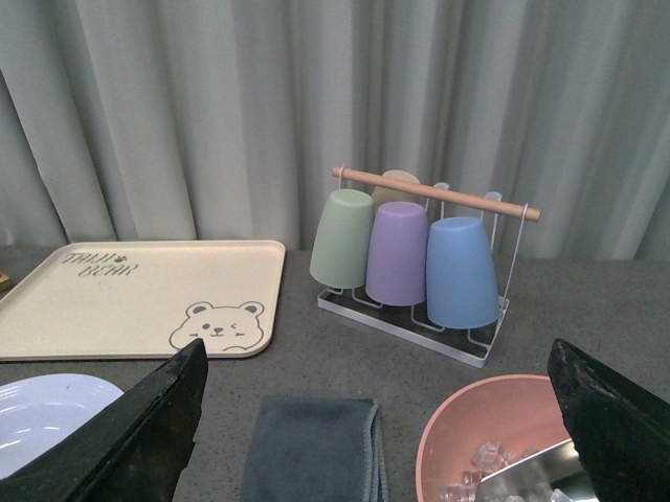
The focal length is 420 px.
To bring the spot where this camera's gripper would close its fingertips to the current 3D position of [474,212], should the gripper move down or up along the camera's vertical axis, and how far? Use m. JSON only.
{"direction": "up", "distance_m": 0.074}

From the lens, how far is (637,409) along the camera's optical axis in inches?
2.91

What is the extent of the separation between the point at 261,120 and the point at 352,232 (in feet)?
0.804

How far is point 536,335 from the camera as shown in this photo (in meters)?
0.523

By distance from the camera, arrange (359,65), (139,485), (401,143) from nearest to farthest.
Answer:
(139,485)
(359,65)
(401,143)

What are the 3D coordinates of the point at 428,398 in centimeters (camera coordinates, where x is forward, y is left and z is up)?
(43.5, -9.7, -15.0)

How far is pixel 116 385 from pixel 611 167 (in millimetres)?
756

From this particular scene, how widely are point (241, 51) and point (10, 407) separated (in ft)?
1.586

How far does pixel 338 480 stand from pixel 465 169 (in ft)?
1.641

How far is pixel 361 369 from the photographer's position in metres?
0.471

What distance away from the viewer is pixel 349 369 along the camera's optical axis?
471mm

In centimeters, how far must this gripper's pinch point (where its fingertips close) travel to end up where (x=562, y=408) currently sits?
4.6

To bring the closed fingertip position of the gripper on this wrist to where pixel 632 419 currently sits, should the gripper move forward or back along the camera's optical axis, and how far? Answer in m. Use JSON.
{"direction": "back", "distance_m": 0.026}

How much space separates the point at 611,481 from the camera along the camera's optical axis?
80 millimetres

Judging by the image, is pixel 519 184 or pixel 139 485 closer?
pixel 139 485

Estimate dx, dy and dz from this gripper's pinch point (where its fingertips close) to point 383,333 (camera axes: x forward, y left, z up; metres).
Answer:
(0.423, -0.053, -0.074)

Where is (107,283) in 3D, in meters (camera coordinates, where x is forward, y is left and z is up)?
(0.619, 0.341, -0.041)

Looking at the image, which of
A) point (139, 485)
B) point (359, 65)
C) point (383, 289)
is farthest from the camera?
point (359, 65)

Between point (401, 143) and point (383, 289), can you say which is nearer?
point (383, 289)

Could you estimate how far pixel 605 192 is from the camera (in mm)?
667

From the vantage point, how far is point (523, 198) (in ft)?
2.267

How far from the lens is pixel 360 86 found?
1.959 feet

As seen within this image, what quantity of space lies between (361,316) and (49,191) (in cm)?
53.5

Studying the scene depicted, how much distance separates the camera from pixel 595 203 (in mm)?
677

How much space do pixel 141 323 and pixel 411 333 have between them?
348 millimetres

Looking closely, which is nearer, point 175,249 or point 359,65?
point 359,65

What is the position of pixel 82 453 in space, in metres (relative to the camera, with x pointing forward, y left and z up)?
(0.065, 0.040, -0.031)
